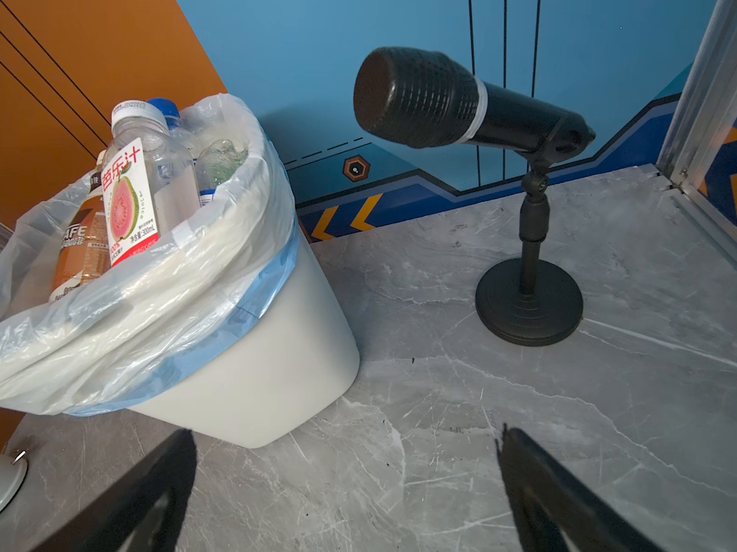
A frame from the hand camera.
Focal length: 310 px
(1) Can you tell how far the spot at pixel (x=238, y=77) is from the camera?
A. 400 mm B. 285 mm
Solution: A
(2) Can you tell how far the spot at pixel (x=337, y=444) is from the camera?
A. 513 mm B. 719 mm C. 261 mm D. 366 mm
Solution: D
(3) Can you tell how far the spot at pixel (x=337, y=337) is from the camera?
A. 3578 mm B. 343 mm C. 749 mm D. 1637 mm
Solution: B
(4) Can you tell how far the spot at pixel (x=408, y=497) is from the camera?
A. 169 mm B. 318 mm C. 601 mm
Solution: B
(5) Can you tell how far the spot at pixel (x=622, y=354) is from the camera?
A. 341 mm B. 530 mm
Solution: A
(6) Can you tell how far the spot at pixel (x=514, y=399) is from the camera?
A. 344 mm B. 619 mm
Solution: A
